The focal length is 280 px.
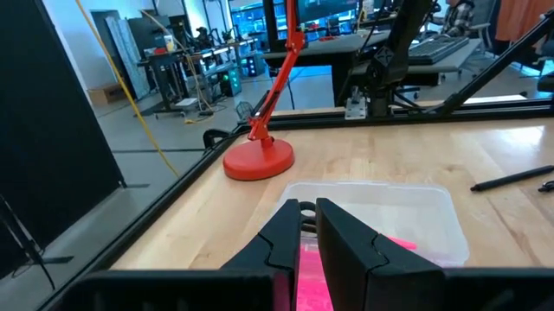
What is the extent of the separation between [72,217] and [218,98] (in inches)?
124.15

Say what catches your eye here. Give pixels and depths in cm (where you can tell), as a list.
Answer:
- clear tray (418, 214)
- red desk lamp (258, 161): 55.1 cm

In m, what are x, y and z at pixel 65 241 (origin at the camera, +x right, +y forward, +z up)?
(-1.499, 1.942, -0.582)

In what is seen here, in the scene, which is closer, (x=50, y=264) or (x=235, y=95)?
(x=50, y=264)

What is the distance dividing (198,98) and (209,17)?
1.411 meters

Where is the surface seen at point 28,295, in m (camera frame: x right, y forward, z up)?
(-1.383, 1.531, -0.758)

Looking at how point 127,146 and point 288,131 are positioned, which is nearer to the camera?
point 288,131

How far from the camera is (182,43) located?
429.2 centimetres

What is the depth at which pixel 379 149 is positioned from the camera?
581 millimetres

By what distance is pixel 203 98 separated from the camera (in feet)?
14.104

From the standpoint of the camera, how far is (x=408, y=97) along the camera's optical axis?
95.6 cm

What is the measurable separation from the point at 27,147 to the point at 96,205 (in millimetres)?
699

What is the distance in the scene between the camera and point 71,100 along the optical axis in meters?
2.215

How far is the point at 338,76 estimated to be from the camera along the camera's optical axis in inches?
44.67

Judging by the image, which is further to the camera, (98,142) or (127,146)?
(127,146)

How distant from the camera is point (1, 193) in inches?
67.09

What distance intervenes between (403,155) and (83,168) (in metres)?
2.529

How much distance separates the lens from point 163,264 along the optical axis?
368 millimetres
